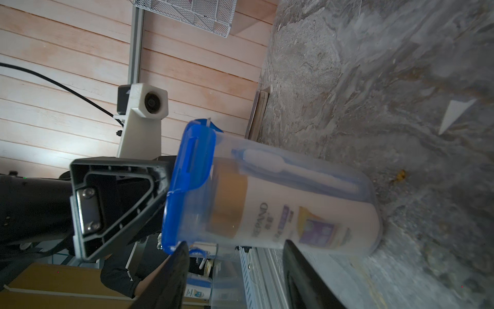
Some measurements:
Report the distance the lid at (189, 153) lies ahead of the fingertips along the gripper's heading. About 0.019 meters.
Looking at the image, is the lid at (189, 153) situated on the gripper's left or right? Left.
For the lid at (189, 153), give the up-or-down offset from the gripper's boresight in the wrist image. Up 0.046 meters.
